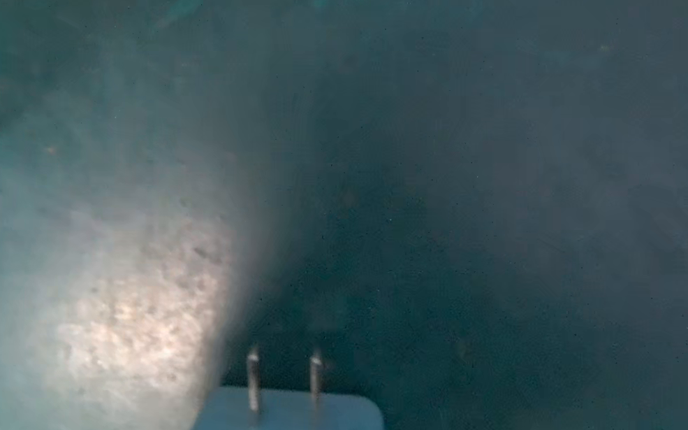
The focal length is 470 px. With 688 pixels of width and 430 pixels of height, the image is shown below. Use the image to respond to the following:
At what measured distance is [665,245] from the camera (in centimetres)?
10.9

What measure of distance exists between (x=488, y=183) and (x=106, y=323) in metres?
0.095

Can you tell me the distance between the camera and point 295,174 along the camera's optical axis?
0.343 ft

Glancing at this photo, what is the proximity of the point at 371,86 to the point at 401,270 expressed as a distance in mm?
38

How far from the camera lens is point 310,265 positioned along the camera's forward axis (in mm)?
108

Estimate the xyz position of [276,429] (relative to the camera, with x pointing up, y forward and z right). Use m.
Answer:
(-0.039, 0.089, -0.014)

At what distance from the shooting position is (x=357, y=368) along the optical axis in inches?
4.46

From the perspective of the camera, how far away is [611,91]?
0.102 meters

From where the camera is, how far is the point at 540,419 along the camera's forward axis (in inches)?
4.63

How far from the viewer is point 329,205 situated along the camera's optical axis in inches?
4.18

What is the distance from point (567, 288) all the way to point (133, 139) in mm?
101

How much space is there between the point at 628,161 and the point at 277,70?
73 millimetres

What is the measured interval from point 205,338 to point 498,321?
69 mm

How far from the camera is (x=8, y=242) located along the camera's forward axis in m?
0.105

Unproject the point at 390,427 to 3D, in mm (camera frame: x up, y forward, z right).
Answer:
(-49, 117, 11)

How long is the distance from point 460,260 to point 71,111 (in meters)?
0.093

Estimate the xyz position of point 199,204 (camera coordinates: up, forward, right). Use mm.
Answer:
(2, 105, -34)

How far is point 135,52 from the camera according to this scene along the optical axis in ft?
0.322
